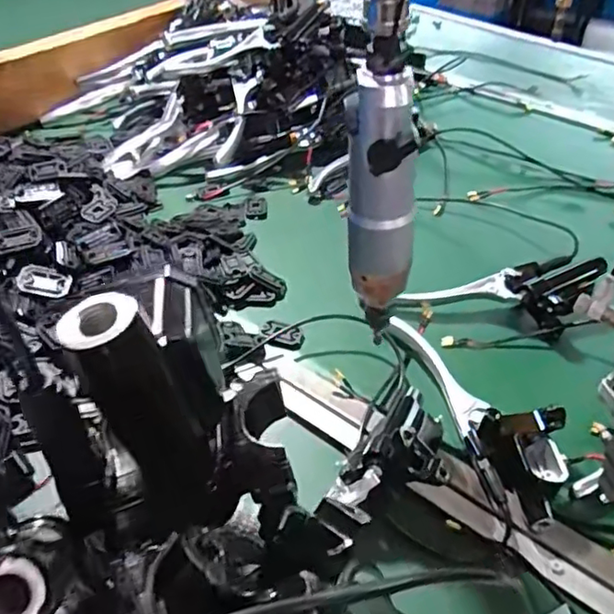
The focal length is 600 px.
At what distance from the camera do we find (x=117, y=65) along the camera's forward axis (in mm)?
799

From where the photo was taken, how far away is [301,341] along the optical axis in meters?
0.514

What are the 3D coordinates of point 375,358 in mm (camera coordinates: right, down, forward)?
(57, 42, 499)

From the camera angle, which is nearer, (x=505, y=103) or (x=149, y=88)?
(x=149, y=88)

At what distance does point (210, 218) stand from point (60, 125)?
30.8 centimetres

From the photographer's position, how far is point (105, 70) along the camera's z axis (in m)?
0.798

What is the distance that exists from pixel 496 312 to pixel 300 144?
0.303 metres

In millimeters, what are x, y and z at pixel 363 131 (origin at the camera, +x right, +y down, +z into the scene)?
(30, -94, 323)

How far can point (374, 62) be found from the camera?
0.304m

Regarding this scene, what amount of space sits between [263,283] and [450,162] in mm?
324

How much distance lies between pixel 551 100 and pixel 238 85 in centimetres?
50.0

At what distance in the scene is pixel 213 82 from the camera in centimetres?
69.5

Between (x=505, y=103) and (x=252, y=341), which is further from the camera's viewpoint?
(x=505, y=103)

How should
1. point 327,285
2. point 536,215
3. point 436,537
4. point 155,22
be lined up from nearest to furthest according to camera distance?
point 436,537, point 327,285, point 536,215, point 155,22

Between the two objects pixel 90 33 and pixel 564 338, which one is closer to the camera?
pixel 564 338

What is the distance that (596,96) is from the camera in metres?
0.916

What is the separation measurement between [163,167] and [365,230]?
0.409 metres

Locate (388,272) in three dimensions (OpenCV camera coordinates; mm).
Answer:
(52, -22, 381)

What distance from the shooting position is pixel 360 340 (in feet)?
1.649

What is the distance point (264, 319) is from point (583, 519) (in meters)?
0.289

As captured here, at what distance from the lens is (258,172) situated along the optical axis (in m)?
0.702

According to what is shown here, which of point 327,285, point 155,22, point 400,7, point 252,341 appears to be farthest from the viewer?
point 155,22

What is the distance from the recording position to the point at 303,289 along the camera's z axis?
565 mm
